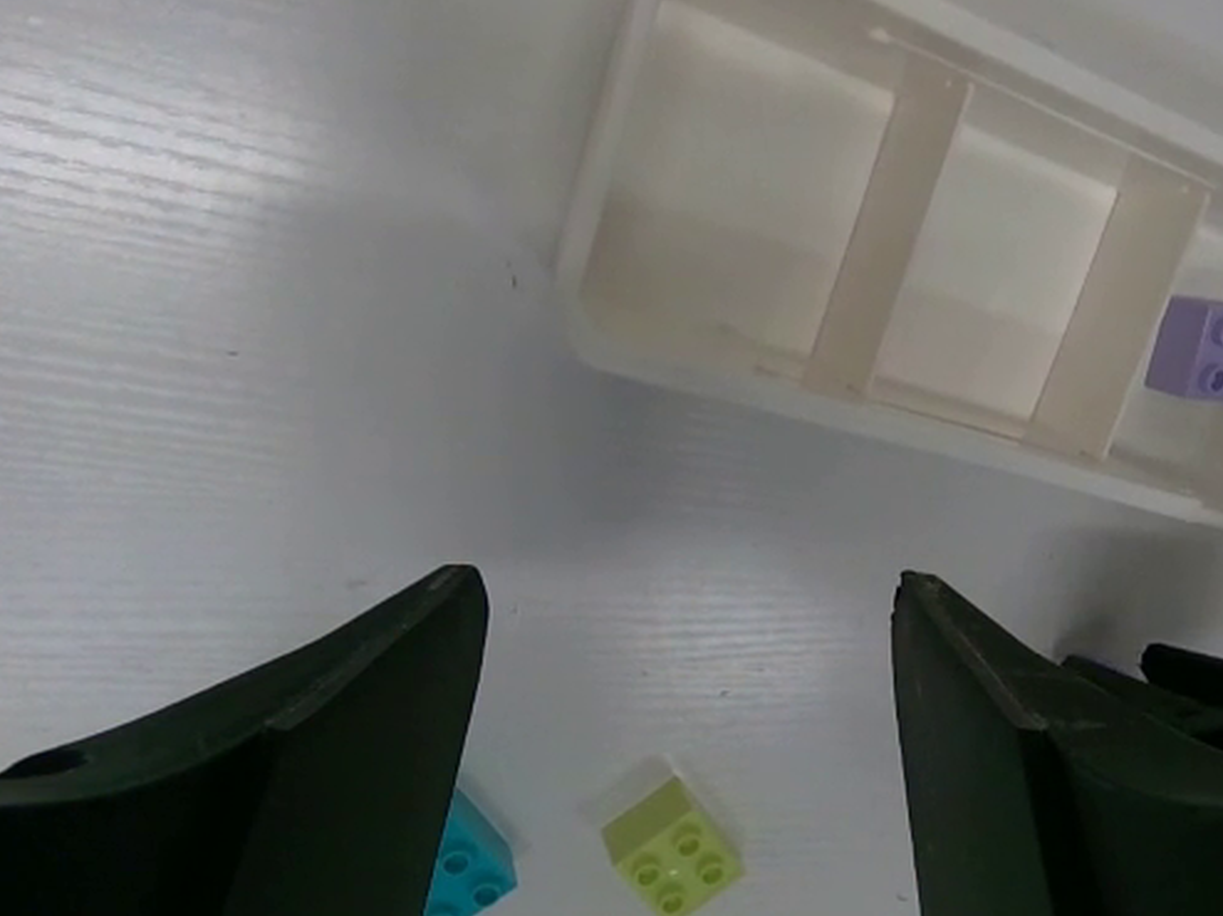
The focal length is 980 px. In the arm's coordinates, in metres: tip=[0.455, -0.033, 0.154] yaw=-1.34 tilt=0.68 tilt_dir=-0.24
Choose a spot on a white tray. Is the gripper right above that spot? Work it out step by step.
White tray: pixel (862, 214)
Spot straight below the gripper: (525, 410)
Offset right in the image ≈ 0.100 m
Offset up in the image ≈ 0.054 m
Image right, in the arm's axes = (cos(yaw), sin(yaw)) = (cos(-1.34), sin(-1.34)) = (0.229, -0.973)
Image up, in the arm's axes = (-sin(yaw), cos(yaw)) = (0.973, 0.229)
Move = offset right × image right + offset up × image up = 0.100 × (0.229, -0.973) + 0.054 × (0.973, 0.229) = (0.075, -0.085) m
New position = tip + move = (0.455, -0.033) + (0.075, -0.085) = (0.530, -0.118) m
Distance to move = √(0.075² + (-0.085)²) = 0.113 m
Lined up (within 0.02 m)? 0.113 ≥ 0.02, so no
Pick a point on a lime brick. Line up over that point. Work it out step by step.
Lime brick: pixel (669, 847)
Spot straight below the gripper: (525, 410)
Offset right in the image ≈ 0.038 m
Offset up in the image ≈ -0.145 m
Image right, in the arm's axes = (cos(yaw), sin(yaw)) = (cos(-1.34), sin(-1.34)) = (0.229, -0.973)
Image up, in the arm's axes = (-sin(yaw), cos(yaw)) = (0.973, 0.229)
Move = offset right × image right + offset up × image up = 0.038 × (0.229, -0.973) + (-0.145) × (0.973, 0.229) = (-0.132, -0.070) m
New position = tip + move = (0.455, -0.033) + (-0.132, -0.070) = (0.323, -0.103) m
Distance to move = √((-0.132)² + (-0.070)²) = 0.149 m
Already lined up (within 0.02 m)? 0.149 ≥ 0.02, so no
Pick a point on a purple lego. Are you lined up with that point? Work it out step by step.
Purple lego: pixel (1214, 345)
Spot straight below the gripper: (525, 410)
Offset right in the image ≈ 0.227 m
Offset up in the image ≈ 0.012 m
Image right, in the arm's axes = (cos(yaw), sin(yaw)) = (cos(-1.34), sin(-1.34)) = (0.229, -0.973)
Image up, in the arm's axes = (-sin(yaw), cos(yaw)) = (0.973, 0.229)
Move = offset right × image right + offset up × image up = 0.227 × (0.229, -0.973) + 0.012 × (0.973, 0.229) = (0.064, -0.218) m
New position = tip + move = (0.455, -0.033) + (0.064, -0.218) = (0.519, -0.251) m
Distance to move = √(0.064² + (-0.218)²) = 0.227 m
Lined up (within 0.02 m)? 0.227 ≥ 0.02, so no
